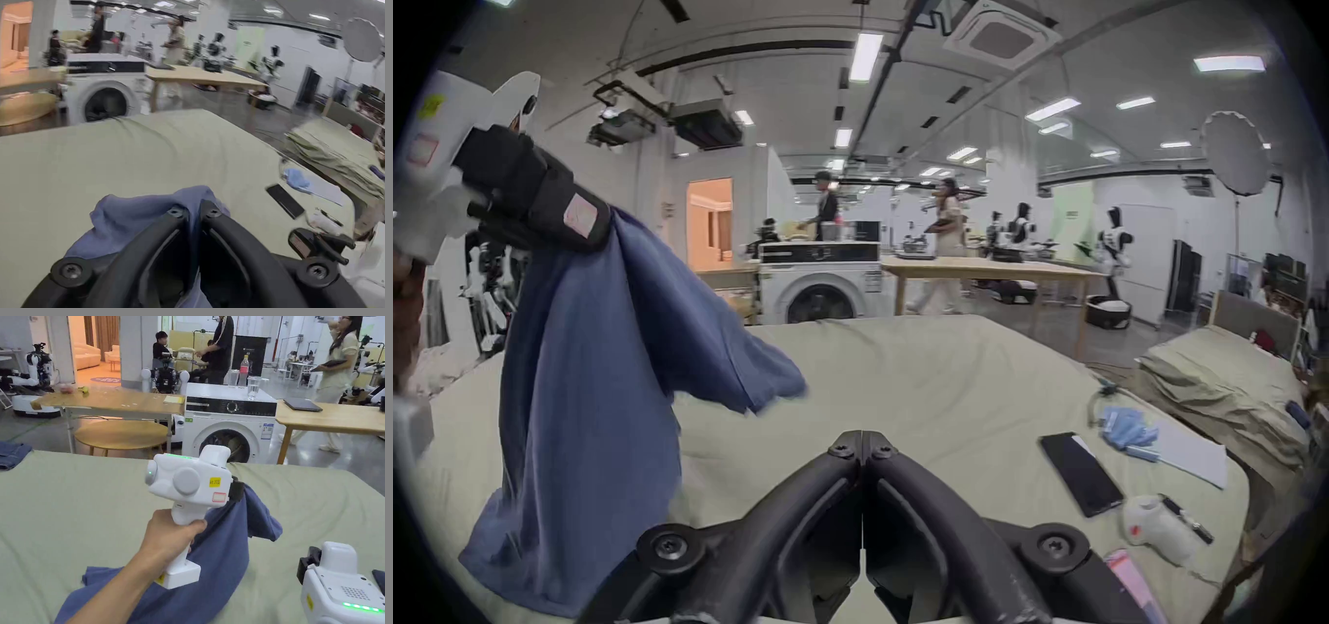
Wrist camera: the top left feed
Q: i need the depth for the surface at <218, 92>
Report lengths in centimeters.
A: 428.1
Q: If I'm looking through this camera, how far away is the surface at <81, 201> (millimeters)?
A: 398
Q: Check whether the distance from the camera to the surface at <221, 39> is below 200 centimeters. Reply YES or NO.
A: NO
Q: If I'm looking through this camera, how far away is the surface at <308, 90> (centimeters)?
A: 512.5
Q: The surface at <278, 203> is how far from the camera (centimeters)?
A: 53.7
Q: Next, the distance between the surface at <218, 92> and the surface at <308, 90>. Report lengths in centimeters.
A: 383.0
